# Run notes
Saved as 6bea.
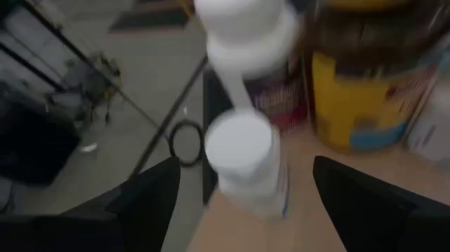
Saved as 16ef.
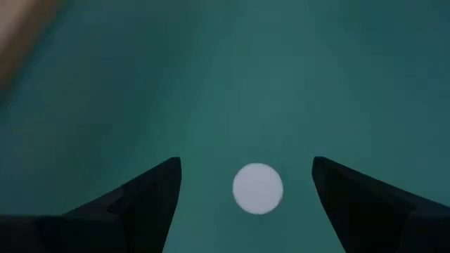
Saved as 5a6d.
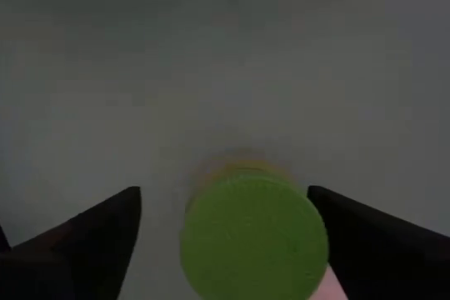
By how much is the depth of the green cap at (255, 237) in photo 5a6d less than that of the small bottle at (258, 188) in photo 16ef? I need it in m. 0.071 metres
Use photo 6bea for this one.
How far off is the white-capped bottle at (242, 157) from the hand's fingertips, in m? 0.008 metres
